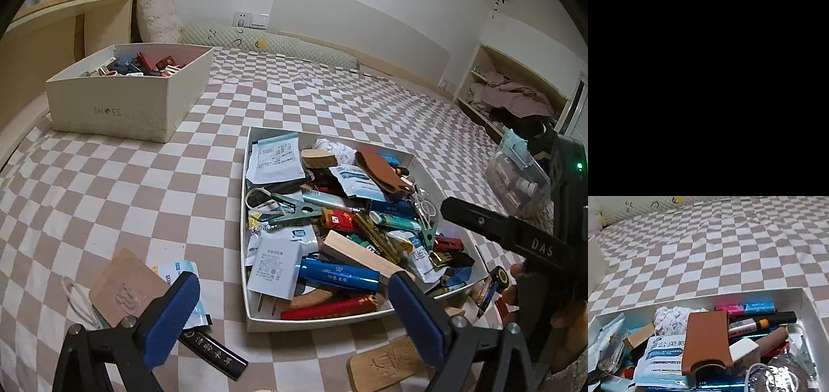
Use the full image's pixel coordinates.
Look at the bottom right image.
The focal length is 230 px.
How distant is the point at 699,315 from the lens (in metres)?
0.26

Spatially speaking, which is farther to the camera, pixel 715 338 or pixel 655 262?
pixel 655 262

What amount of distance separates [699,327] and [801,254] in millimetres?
312

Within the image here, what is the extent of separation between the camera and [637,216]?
1005 mm

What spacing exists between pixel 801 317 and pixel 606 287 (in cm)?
43.7

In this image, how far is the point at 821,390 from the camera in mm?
199

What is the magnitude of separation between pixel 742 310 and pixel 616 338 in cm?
16.5

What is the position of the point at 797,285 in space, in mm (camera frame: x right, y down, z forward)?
(150, -21, 366)

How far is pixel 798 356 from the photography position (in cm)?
22.1

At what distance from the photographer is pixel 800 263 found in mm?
418

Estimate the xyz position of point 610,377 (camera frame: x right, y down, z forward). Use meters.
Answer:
(-0.115, 0.094, 0.235)

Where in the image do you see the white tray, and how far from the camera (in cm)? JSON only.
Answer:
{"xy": [811, 307], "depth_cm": 25.4}

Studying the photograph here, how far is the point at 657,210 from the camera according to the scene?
39.66 inches

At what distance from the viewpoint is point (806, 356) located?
0.763 feet

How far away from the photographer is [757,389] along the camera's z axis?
0.600 ft

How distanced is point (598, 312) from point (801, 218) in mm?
612

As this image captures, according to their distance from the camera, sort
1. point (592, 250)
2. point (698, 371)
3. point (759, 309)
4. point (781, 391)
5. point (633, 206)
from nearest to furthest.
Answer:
point (781, 391) < point (698, 371) < point (759, 309) < point (592, 250) < point (633, 206)

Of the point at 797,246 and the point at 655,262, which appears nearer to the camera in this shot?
the point at 797,246
